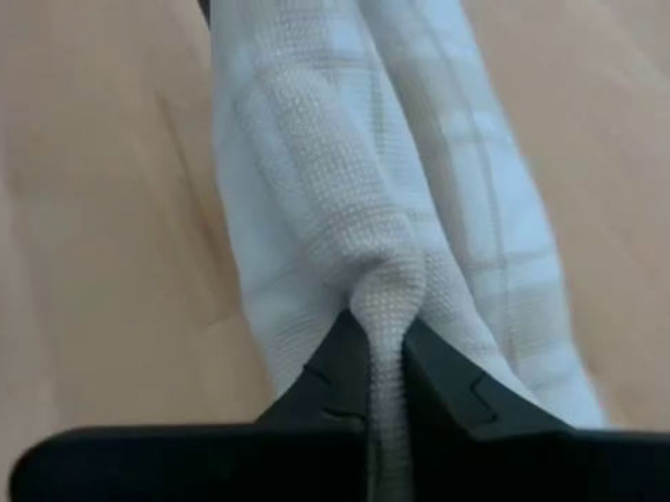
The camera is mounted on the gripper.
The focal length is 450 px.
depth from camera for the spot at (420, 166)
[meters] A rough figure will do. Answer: Around 0.12 meters
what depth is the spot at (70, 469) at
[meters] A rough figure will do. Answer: Around 0.04 meters
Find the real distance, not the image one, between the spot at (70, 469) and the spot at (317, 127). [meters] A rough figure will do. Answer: Around 0.09 meters
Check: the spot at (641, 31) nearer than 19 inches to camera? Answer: Yes
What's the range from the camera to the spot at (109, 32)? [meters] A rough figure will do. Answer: Around 0.22 meters
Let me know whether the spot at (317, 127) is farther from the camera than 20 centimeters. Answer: No
